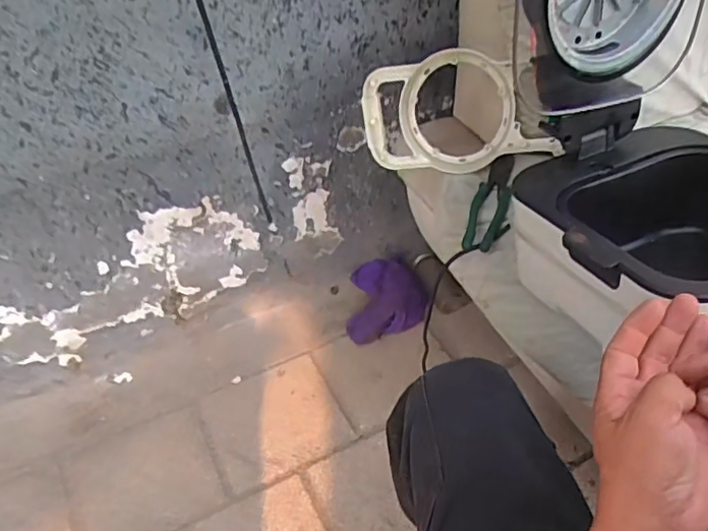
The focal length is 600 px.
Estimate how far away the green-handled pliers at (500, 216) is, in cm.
89.4
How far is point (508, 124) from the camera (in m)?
0.861
